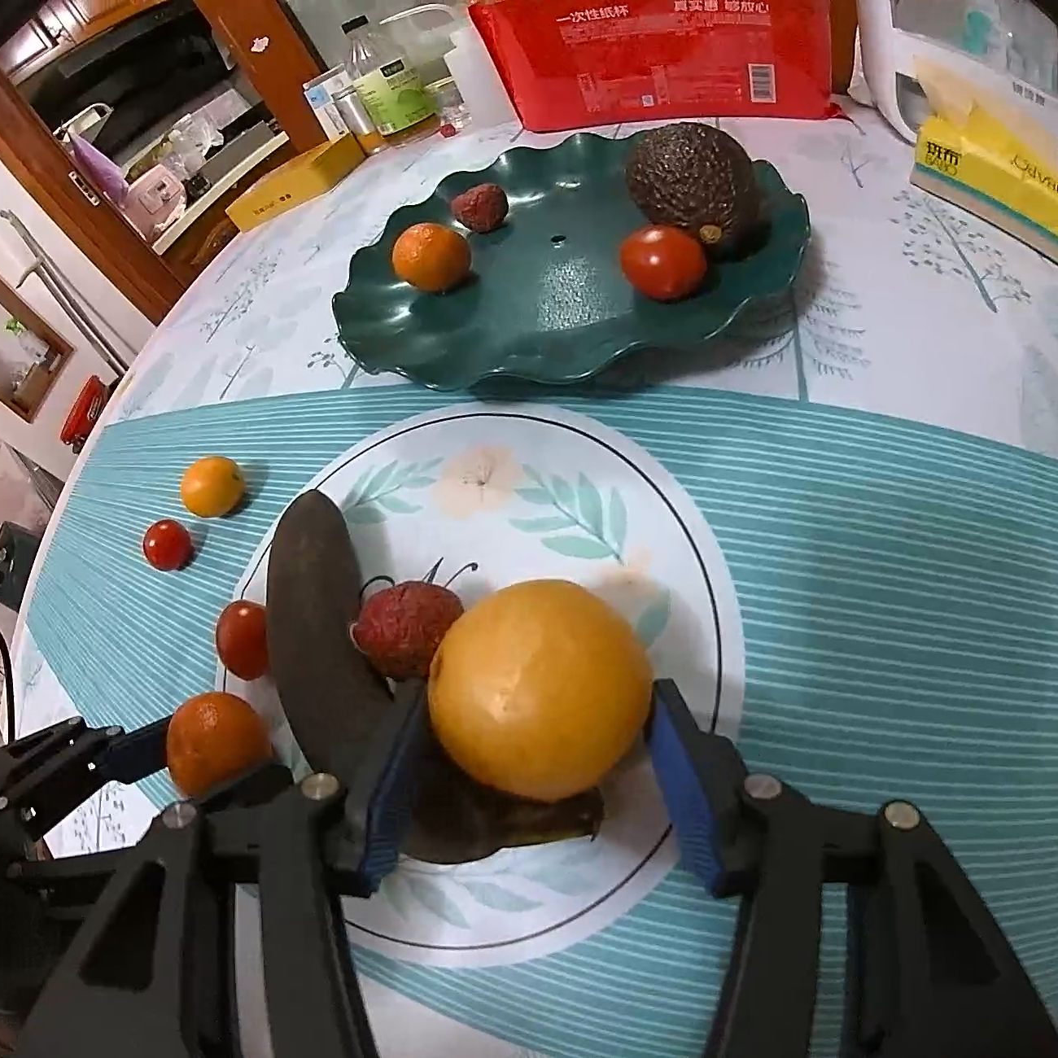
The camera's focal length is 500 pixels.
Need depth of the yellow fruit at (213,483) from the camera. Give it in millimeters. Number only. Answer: 197
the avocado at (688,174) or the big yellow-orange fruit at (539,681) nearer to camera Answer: big yellow-orange fruit
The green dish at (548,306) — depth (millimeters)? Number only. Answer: 200
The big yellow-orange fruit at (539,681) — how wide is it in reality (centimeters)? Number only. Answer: 4.7
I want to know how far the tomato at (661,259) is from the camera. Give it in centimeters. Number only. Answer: 16.5
